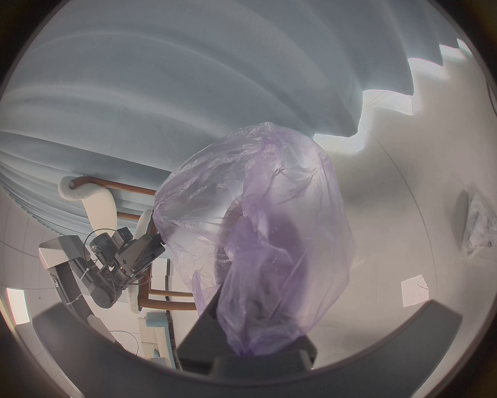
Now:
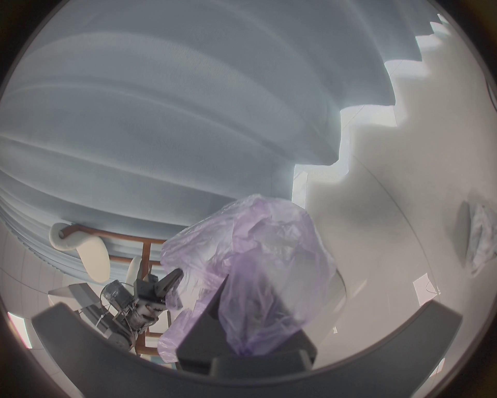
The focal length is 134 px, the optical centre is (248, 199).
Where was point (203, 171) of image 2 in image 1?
[234, 118]
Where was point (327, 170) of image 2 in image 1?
[345, 141]
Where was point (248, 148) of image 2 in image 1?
[275, 106]
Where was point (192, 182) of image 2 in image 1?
[224, 126]
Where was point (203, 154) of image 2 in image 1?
[235, 103]
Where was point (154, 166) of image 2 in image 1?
[189, 106]
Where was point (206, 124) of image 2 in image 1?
[241, 78]
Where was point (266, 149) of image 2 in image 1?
[291, 112]
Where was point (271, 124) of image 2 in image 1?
[303, 86]
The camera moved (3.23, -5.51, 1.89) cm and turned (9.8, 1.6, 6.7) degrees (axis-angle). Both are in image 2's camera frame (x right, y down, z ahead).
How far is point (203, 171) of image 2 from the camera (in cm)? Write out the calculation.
Match in image 1: (234, 118)
Lens distortion: too large to triangulate
Depth ≈ 22.7 cm
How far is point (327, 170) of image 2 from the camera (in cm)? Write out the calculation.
Match in image 1: (345, 141)
Lens distortion: too large to triangulate
Depth ≈ 31.7 cm
